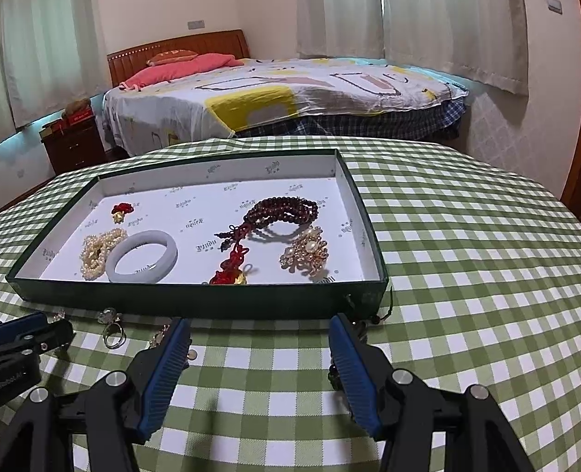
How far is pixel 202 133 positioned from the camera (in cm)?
54.5

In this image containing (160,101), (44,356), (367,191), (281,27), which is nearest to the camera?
(44,356)

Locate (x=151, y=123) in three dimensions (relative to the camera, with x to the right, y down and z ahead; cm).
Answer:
(-44.9, -38.2, 80.4)

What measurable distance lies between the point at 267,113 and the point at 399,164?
0.351 m

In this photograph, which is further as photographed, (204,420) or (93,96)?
(93,96)

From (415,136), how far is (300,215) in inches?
40.91

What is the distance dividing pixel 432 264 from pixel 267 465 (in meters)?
0.192

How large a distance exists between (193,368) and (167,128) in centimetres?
74.3

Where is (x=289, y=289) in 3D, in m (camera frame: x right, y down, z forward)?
(-0.001, 0.030, 0.158)

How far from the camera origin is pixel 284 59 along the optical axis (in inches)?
84.71

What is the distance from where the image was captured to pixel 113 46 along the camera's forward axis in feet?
5.448

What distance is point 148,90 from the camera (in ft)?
4.647

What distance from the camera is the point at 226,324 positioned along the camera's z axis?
17.7 centimetres

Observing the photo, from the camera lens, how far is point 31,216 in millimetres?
335

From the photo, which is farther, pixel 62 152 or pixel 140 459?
pixel 62 152

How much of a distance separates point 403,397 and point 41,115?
2625 mm

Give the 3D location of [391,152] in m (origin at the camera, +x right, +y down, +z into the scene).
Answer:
(0.183, -0.149, 0.468)

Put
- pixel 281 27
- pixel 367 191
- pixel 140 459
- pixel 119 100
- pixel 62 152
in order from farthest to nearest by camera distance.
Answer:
pixel 281 27, pixel 62 152, pixel 119 100, pixel 367 191, pixel 140 459

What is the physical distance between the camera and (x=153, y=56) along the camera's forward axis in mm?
1909

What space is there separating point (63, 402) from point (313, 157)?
322 millimetres

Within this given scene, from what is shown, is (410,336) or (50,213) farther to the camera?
(50,213)

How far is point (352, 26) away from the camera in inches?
56.64

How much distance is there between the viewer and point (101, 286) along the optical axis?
15.9 cm
